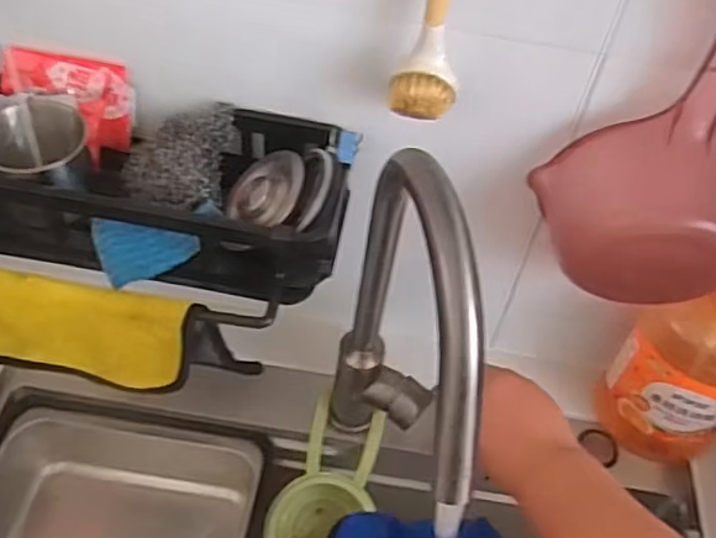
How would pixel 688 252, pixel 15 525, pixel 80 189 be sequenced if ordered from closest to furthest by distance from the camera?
pixel 688 252
pixel 80 189
pixel 15 525

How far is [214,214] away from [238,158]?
64 millimetres

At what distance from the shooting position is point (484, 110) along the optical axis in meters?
0.576

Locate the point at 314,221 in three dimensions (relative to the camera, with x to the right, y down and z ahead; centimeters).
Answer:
(-3.0, -3.4, 50.1)

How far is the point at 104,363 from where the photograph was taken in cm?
53.7

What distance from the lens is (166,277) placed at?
0.535m

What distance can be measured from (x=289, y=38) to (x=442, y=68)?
13.9 centimetres

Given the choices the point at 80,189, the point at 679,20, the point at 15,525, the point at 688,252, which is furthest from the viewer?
the point at 15,525

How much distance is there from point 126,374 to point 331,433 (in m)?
0.223

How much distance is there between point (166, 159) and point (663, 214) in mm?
359

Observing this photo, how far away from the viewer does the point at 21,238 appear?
54.3 centimetres

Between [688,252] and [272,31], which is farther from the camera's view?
[272,31]

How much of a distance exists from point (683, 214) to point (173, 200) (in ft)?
1.193

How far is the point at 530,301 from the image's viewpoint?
0.718m

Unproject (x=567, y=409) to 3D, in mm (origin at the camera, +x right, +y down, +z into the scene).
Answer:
(216, 143, 741)

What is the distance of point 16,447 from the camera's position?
69.0 cm

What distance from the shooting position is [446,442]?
366 mm

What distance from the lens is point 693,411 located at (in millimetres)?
627

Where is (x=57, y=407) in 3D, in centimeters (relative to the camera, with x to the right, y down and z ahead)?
(-28.9, 13.2, 72.1)

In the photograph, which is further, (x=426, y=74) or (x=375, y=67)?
(x=375, y=67)

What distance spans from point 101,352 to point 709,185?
444mm

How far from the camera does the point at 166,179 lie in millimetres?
527
